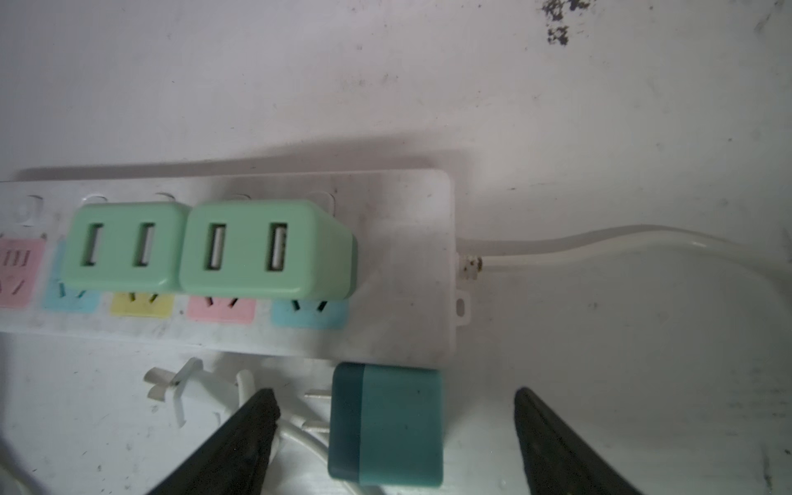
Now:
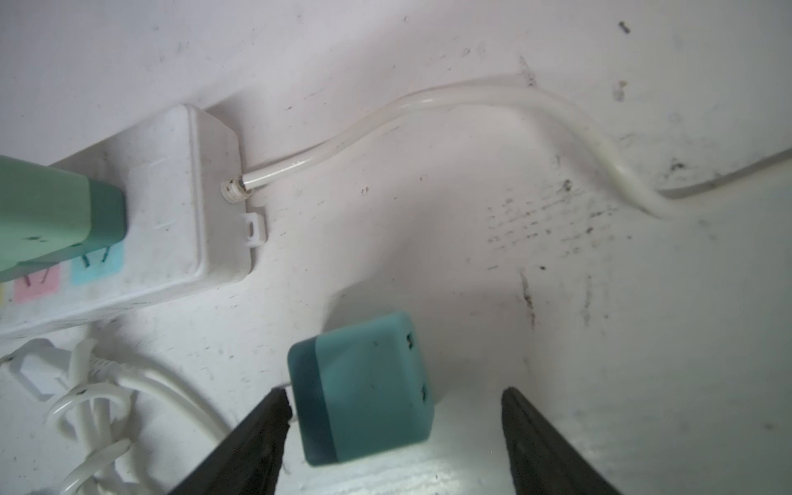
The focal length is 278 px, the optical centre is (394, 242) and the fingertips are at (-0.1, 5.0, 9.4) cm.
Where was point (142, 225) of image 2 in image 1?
[377, 288]
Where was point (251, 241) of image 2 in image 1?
[461, 321]
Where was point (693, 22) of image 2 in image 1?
out of view
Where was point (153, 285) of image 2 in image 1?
[385, 359]
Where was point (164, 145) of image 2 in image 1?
[417, 209]
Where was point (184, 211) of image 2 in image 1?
[437, 291]
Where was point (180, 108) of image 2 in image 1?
[442, 174]
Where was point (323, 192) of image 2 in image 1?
[544, 292]
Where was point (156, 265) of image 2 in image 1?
[394, 339]
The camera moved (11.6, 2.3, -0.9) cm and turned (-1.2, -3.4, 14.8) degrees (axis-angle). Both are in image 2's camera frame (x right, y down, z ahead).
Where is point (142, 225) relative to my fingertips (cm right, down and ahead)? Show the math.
Same point in image 1: (377, 288)
Lens distortion: small
With the camera's turn undone = (377, 288) rotated by (1.2, 3.4, -14.8) degrees = (405, 283)
Shift in x = 405 - 142 = 263 px
Pixels from centre = 405 - 394 = 11 px
Depth = (focal length * move right - pixels from centre * move ahead) / shift = (278 * 11.6 - 11 * (-0.9)) / 263 = (3224.8 - (-9.9)) / 263 = 3234.7 / 263 = 12.3 cm
Right of the camera = (x - centre x) * depth / focal length = (142 - 394) * 12.3 / 278 = -11.1 cm
Down from the camera = (y - centre y) * depth / focal length = (225 - 242) * 12.3 / 278 = -0.8 cm
From the fingertips = (right, down, depth) - fingertips = (-11.1, -0.8, 12.3) - (-0.1, 5.0, 9.4) = (-11.0, -5.8, 2.9) cm
Would the fingertips close on that exact spot? no
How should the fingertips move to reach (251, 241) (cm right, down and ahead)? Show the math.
Same point in image 1: (461, 321)
Lens distortion: small
With the camera's turn undone = (461, 321) rotated by (1.2, 3.4, -14.8) degrees = (496, 294)
Shift in x = 496 - 251 = 245 px
Pixels from centre = 496 - 394 = 102 px
Depth = (focal length * move right - pixels from centre * move ahead) / shift = (278 * 11.6 - 102 * (-0.9)) / 245 = (3224.8 - (-91.8)) / 245 = 3316.6 / 245 = 13.5 cm
Right of the camera = (x - centre x) * depth / focal length = (251 - 394) * 13.5 / 278 = -6.9 cm
Down from the camera = (y - centre y) * depth / focal length = (241 - 242) * 13.5 / 278 = 0.0 cm
From the fingertips = (right, down, depth) - fingertips = (-6.9, 0.0, 13.5) - (-0.1, 5.0, 9.4) = (-6.8, -5.0, 4.1) cm
Would the fingertips close on that exact spot? no
